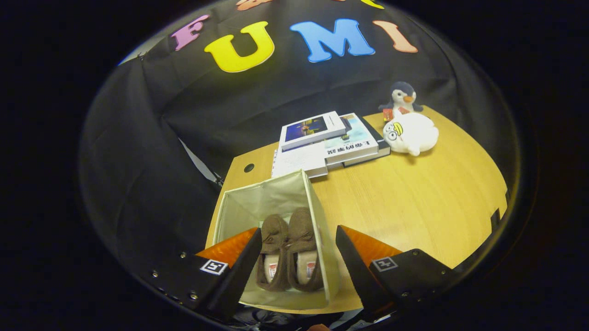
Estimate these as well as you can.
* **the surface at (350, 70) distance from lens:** 20.7 inches.
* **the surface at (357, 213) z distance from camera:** 13.4 inches.
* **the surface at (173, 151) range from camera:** 26.1 inches.
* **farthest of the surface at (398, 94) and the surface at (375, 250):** The surface at (398, 94).
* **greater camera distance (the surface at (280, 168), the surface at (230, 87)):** The surface at (230, 87).
